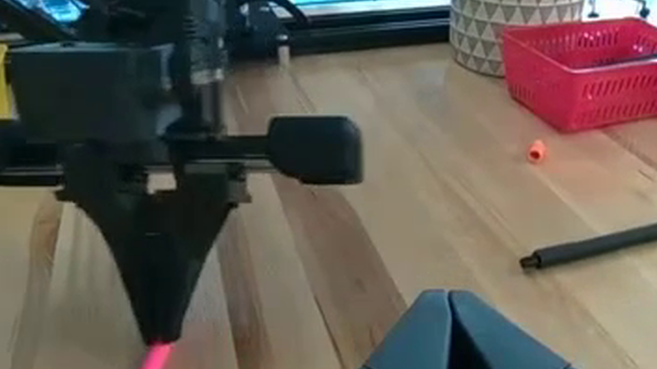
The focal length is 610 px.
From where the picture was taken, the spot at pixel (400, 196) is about three hundred ninety-nine millimetres away.
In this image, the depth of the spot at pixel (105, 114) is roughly two hundred twenty-two millimetres.
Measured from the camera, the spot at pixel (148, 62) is two hundred twenty millimetres away.
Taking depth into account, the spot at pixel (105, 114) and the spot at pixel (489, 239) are two hundred twenty-five millimetres apart.
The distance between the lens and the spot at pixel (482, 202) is three hundred eighty-nine millimetres.
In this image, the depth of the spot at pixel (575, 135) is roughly four hundred sixty-seven millimetres.
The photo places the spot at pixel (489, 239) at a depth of three hundred fifty-four millimetres.
